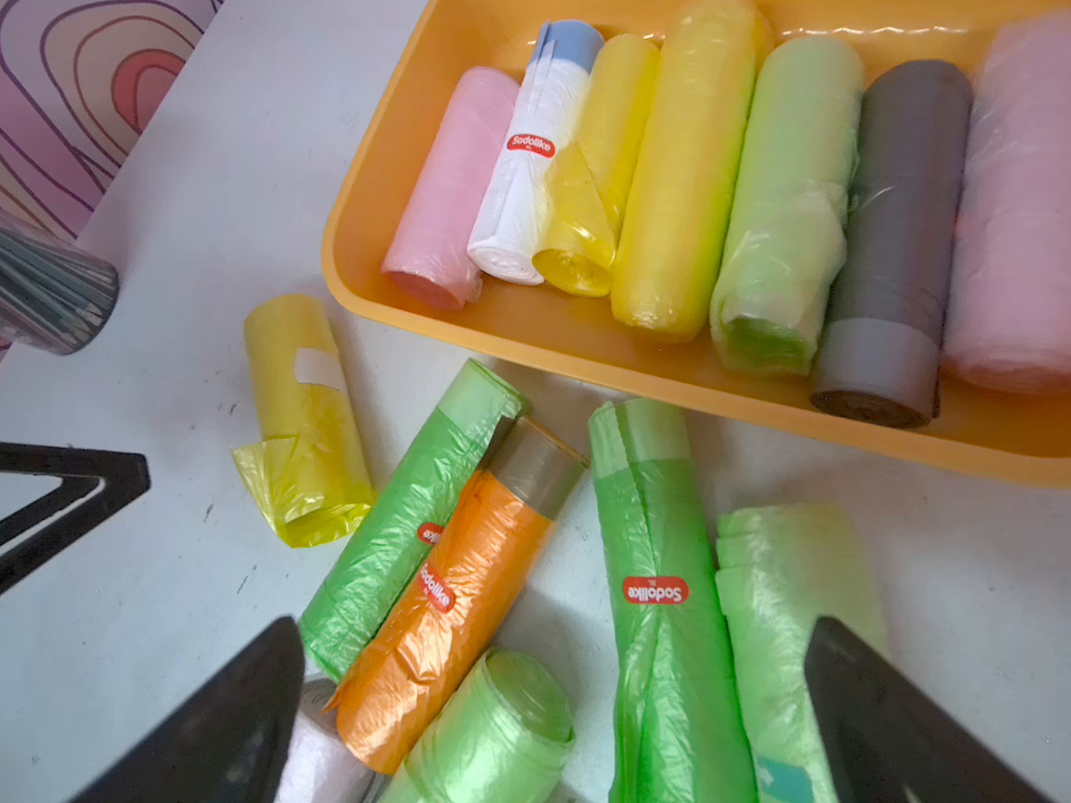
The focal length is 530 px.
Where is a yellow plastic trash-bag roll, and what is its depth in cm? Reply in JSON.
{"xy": [303, 470], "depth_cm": 27.1}
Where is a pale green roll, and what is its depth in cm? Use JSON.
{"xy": [784, 245], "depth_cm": 21.4}
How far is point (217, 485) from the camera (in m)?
0.35
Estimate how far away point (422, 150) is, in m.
0.34
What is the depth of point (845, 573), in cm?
18.3
